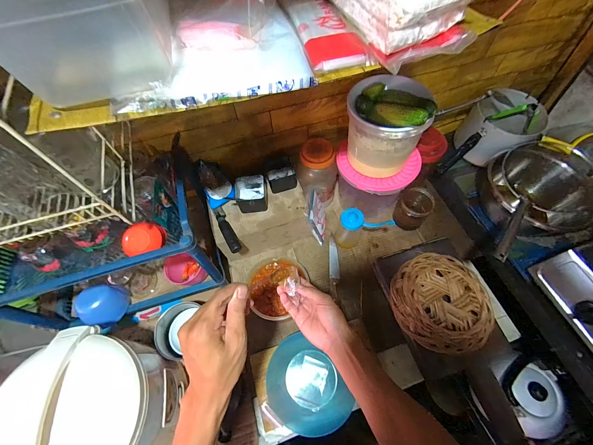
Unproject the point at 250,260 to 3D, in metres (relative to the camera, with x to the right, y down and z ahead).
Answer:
(-0.135, 0.112, 0.795)

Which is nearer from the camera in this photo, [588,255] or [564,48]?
[588,255]

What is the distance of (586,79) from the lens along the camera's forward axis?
833mm

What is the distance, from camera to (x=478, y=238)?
78.5 centimetres

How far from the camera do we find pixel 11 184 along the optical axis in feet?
1.148

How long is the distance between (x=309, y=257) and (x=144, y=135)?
1.664ft

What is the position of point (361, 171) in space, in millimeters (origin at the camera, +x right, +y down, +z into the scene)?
(166, -131, 683)

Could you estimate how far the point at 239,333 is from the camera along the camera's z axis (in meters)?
0.303

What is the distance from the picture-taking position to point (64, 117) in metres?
0.267

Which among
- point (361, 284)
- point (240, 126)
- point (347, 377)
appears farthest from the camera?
point (361, 284)

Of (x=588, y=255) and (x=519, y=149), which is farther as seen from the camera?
(x=519, y=149)

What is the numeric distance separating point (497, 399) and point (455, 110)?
2.588ft

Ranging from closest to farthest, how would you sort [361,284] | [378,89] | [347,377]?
1. [347,377]
2. [378,89]
3. [361,284]

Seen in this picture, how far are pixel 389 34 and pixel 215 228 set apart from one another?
55.4 centimetres

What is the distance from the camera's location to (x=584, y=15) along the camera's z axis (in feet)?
2.385

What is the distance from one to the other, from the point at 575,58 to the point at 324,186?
81.1cm

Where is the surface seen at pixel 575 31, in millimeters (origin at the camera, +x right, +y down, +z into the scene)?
(789, -540, 755)

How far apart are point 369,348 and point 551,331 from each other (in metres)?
0.438

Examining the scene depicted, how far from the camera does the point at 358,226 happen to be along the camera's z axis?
2.266 ft

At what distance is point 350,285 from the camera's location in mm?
740

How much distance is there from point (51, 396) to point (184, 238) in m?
0.299

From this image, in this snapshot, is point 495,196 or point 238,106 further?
point 495,196

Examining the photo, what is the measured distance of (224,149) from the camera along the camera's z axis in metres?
0.684
